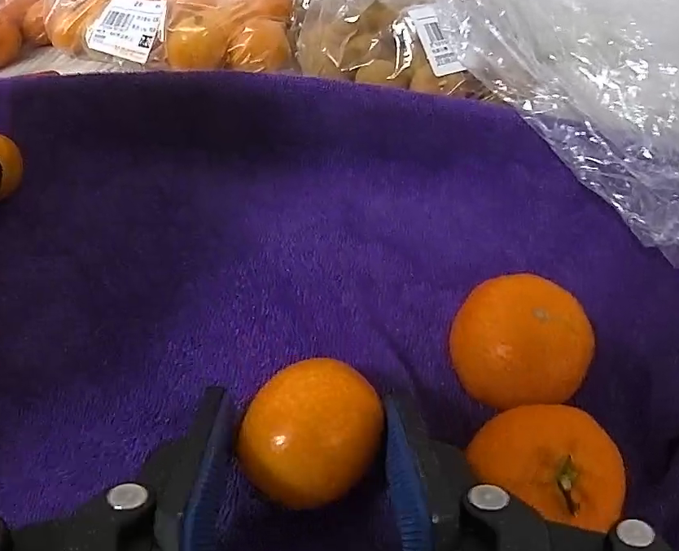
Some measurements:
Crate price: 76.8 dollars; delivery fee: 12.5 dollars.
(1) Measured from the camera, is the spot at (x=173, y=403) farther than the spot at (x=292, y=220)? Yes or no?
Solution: no
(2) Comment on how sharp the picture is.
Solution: The picture is slightly soft, though the main objects are still easy to make out.
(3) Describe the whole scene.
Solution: A purple cloth covers most of the view, and a dark gripper with blue inner pads has an orange fruit between its fingers. Two more orange fruits sit to the right, and another is partly visible at the left edge. Behind the cloth are clear plastic bags of produce with white labels, along with some crumpled clear plastic.
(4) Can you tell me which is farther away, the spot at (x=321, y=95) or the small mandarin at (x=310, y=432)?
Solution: the spot at (x=321, y=95)
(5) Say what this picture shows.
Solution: A gripper is positioned around an orange citrus fruit on a purple cloth, with more fruit nearby and bagged produce in the background.
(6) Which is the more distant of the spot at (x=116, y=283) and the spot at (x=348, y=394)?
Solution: the spot at (x=116, y=283)
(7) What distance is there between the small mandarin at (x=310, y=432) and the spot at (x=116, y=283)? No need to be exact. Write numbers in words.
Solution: nine centimetres
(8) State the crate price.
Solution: The crate price is 76.8 dollars.
